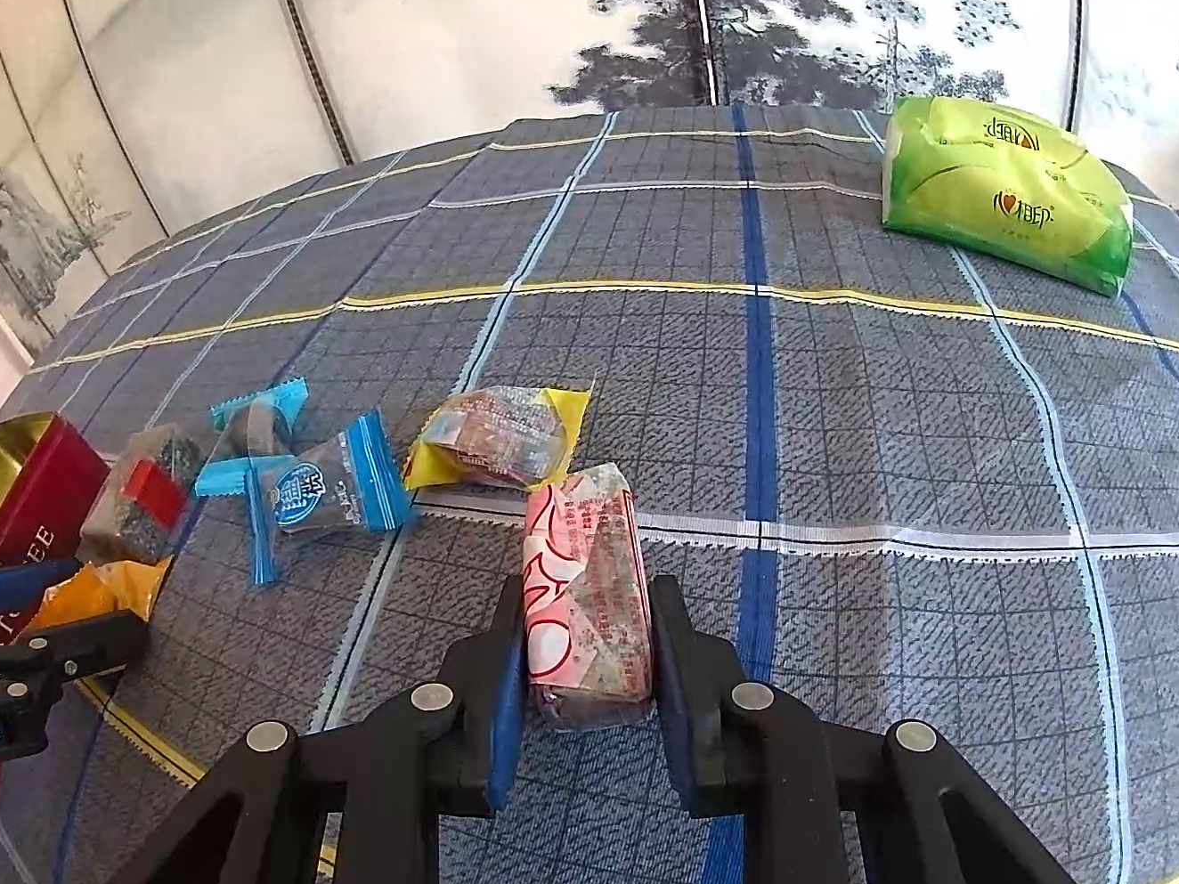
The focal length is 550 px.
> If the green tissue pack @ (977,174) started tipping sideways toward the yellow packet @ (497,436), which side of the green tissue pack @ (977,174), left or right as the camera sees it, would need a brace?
Left
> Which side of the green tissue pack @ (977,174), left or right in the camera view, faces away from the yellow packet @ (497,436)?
Right
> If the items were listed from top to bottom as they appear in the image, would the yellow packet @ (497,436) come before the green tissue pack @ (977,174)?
No
